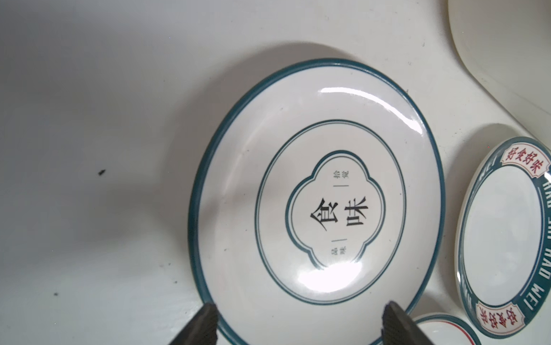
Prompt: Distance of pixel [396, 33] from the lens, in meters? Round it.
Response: About 0.18 meters.

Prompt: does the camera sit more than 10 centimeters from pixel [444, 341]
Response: yes

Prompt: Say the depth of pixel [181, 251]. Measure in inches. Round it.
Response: Roughly 5 inches.

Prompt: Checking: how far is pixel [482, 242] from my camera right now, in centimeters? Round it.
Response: About 21 centimeters from the camera.

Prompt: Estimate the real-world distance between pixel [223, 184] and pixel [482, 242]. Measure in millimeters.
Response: Straight line: 244 millimeters.

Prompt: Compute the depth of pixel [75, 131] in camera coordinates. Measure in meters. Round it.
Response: About 0.12 meters.

